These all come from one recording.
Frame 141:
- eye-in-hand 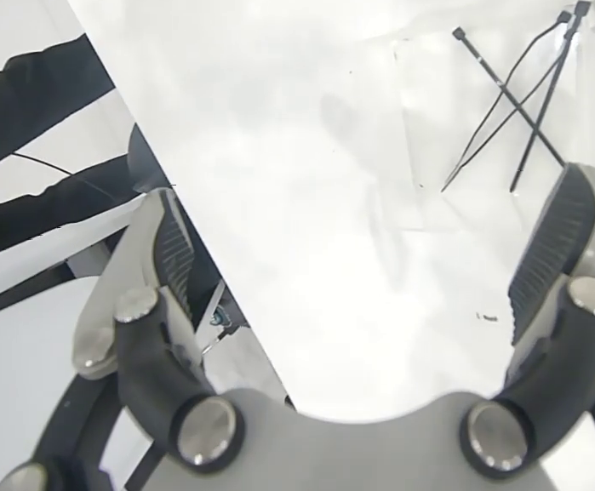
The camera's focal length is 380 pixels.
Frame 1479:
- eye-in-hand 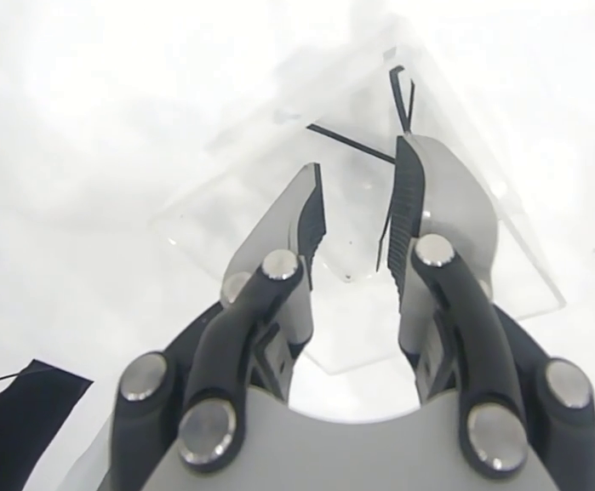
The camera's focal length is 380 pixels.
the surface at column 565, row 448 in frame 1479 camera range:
6.6 centimeters.
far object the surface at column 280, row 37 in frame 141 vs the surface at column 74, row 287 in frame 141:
The surface at column 74, row 287 in frame 141.
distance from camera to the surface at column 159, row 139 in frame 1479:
15.2 centimeters.
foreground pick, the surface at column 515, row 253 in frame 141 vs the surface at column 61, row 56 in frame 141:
The surface at column 515, row 253 in frame 141.
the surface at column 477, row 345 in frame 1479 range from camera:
7.1 centimeters.
